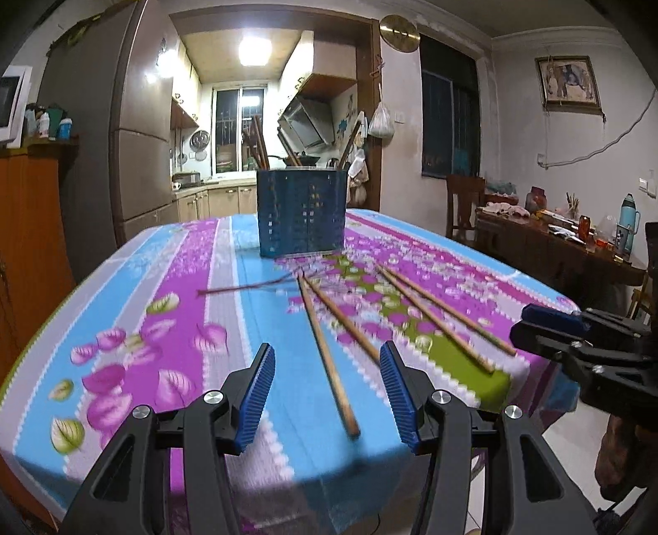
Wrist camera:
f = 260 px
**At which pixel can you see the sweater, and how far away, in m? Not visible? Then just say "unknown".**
unknown

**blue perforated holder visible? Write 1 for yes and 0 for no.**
1

